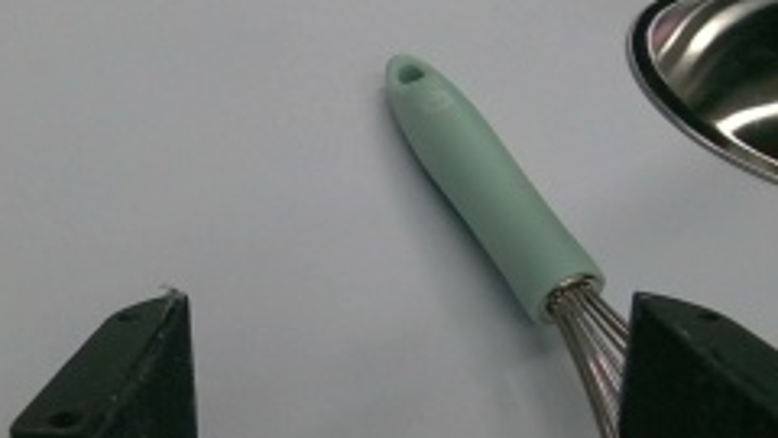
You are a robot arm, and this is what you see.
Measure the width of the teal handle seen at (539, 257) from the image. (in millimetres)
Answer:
21 mm
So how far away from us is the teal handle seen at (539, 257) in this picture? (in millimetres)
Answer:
185 mm
